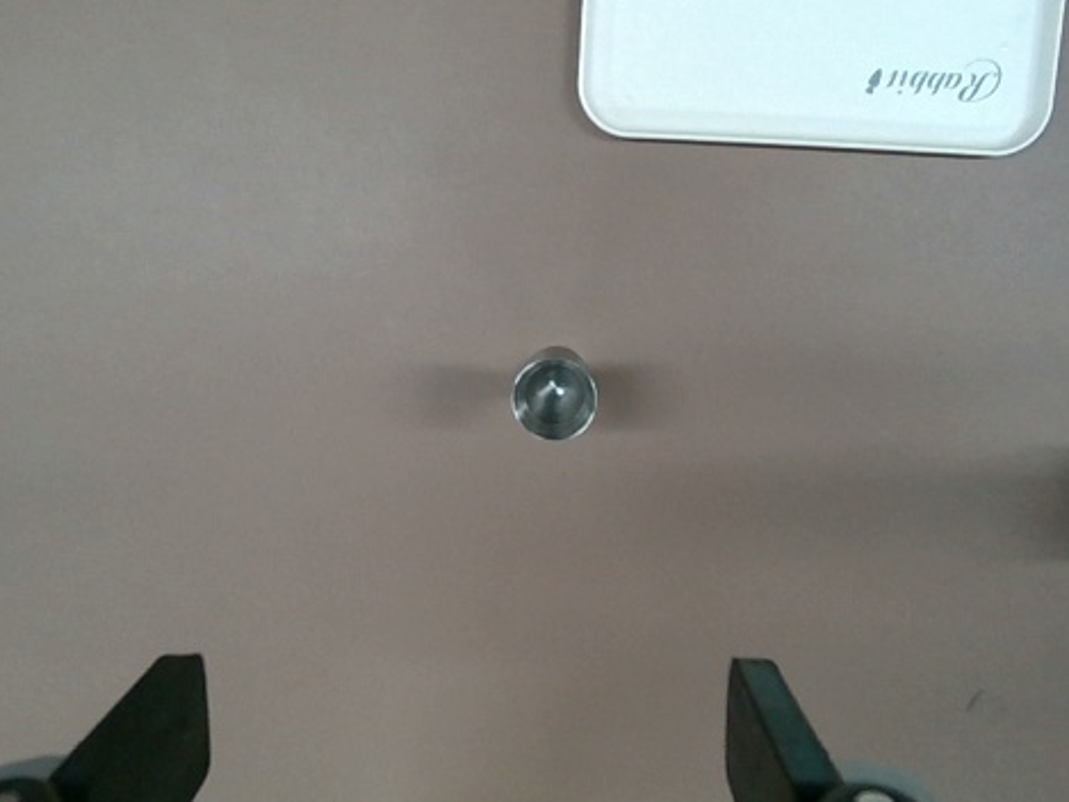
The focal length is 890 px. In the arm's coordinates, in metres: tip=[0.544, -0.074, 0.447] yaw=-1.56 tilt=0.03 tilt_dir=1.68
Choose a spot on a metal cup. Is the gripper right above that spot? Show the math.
Metal cup: pixel (552, 395)
Where the gripper would land: (525, 428)
Gap right in the picture ≈ 0.015 m
Gap up in the picture ≈ 0.020 m
Picture right, in the arm's axes = (cos(yaw), sin(yaw)) = (cos(-1.56), sin(-1.56)) = (0.011, -1.000)
Picture up, in the arm's axes = (-sin(yaw), cos(yaw)) = (1.000, 0.011)
Move = gap right × picture right + gap up × picture up = 0.015 × (0.011, -1.000) + 0.020 × (1.000, 0.011) = (0.020, -0.015) m
Target = tip + move = (0.544, -0.074) + (0.020, -0.015) = (0.564, -0.089) m
Distance to move = √(0.020² + (-0.015)²) = 0.025 m
Lined up (within 0.02 m)? 0.025 ≥ 0.02, so no
